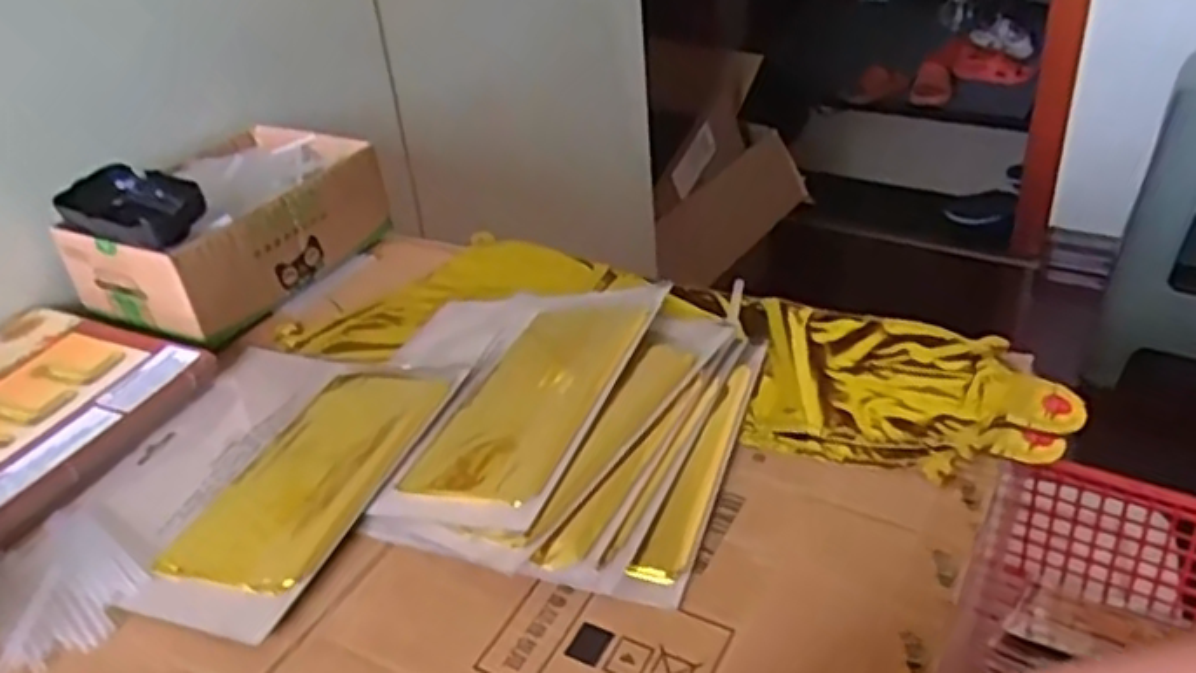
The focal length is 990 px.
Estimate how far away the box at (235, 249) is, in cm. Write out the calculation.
Edges: (83, 306), (378, 165)
Real size ≈ 22.5 cm
Size in the image = √((378 - 83)² + (306 - 165)²) = 327 px
Distance = focal length × real size / size in the image = 990 × 22.5 / 327 = 68.1 cm
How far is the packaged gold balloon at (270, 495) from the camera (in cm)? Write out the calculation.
Edges: (117, 603), (463, 369)
Real size ≈ 21.9 cm
Size in the image = √((463 - 117)² + (603 - 369)²) = 418 px
Distance = focal length × real size / size in the image = 990 × 21.9 / 418 = 51.9 cm
